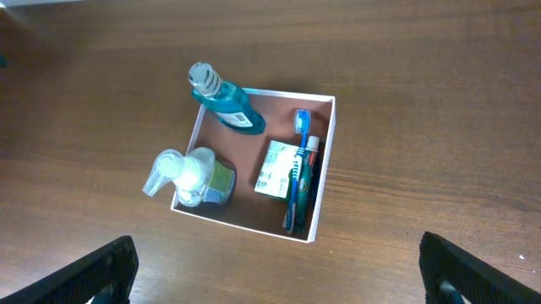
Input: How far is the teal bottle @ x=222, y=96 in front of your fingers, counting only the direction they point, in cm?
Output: 28 centimeters
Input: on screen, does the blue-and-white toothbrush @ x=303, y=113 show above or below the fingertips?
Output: above
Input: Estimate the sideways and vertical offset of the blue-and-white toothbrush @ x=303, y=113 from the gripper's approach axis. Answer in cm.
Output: right 5 centimeters, down 5 centimeters
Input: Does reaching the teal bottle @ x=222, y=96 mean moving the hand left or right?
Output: left
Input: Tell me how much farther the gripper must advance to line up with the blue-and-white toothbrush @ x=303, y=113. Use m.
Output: 0.33 meters
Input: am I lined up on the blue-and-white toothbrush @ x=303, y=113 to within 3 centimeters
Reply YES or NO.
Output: NO
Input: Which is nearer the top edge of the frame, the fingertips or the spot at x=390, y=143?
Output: the spot at x=390, y=143
